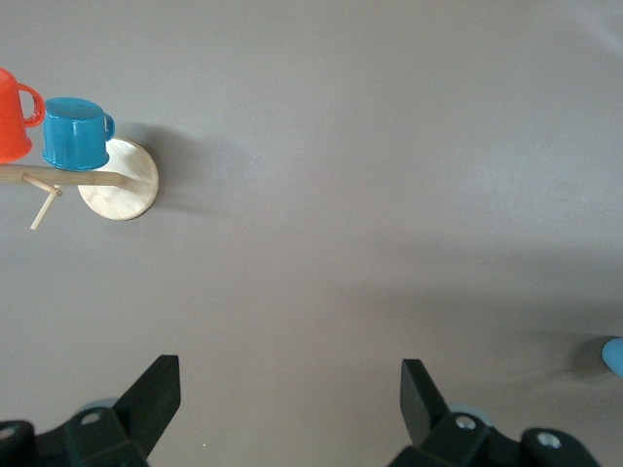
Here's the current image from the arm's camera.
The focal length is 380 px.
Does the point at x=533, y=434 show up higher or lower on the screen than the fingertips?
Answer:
In the frame, the point at x=533, y=434 appears lower than the fingertips.
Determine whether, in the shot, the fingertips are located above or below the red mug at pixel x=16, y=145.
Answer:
The fingertips appear below the red mug at pixel x=16, y=145 in the shot.
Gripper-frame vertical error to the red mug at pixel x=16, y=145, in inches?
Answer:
The TCP, moving up or down in gripper coordinates to center on the red mug at pixel x=16, y=145, needs to go 5.2 in up.
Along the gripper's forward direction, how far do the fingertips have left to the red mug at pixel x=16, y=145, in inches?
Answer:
The red mug at pixel x=16, y=145: 8.0 in.
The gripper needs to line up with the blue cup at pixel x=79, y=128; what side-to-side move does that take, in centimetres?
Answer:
27.3 cm left to line up with the blue cup at pixel x=79, y=128.
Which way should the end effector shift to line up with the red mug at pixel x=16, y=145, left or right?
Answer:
Left, I think.
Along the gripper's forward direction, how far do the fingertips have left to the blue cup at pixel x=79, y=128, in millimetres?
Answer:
300 mm or so.
